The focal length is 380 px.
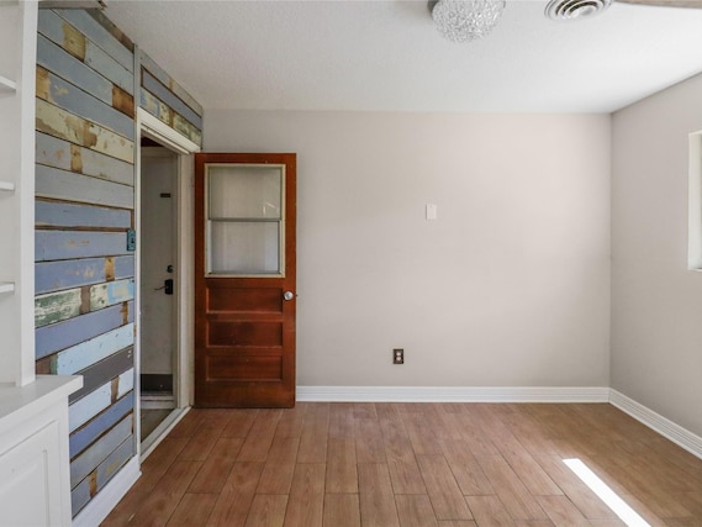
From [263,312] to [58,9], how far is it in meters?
2.12

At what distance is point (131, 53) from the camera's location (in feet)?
6.52

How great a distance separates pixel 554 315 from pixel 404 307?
126 centimetres

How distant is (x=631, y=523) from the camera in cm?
184

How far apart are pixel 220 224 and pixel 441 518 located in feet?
8.08

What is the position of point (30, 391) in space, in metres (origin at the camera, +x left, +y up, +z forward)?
(0.99, -0.40, 1.13)

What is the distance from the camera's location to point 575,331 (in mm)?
3248

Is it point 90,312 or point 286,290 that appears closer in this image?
point 90,312

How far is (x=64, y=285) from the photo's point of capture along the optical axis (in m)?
1.53

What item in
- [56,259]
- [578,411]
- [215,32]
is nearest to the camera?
[56,259]

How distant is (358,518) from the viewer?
71.3 inches

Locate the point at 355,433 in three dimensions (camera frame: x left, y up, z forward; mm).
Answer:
(-31, -1181, 2619)

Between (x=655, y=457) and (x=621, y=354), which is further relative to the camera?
(x=621, y=354)

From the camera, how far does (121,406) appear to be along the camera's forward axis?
1.92 metres

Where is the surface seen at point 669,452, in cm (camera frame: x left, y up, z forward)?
(-201, -120, 248)

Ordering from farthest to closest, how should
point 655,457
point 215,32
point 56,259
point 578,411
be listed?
point 578,411, point 655,457, point 215,32, point 56,259

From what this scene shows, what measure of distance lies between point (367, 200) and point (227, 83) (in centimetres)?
134

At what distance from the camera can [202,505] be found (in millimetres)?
1864

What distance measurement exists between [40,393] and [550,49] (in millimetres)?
2799

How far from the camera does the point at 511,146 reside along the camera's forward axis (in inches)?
125

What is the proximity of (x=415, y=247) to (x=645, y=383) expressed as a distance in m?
1.96

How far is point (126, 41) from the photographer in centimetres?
194
